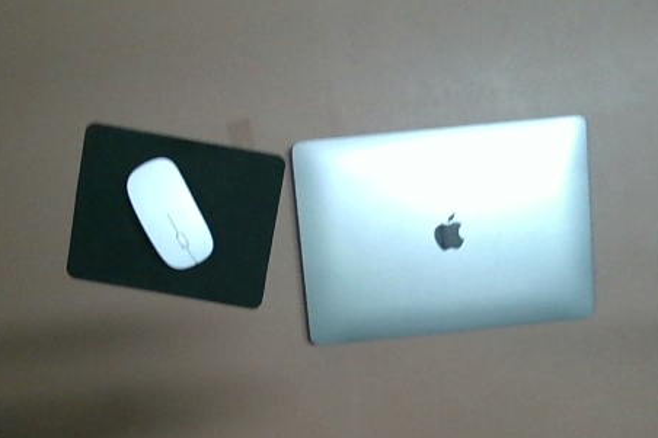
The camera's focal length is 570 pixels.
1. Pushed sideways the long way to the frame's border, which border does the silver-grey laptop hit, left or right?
left
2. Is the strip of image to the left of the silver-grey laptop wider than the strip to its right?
yes
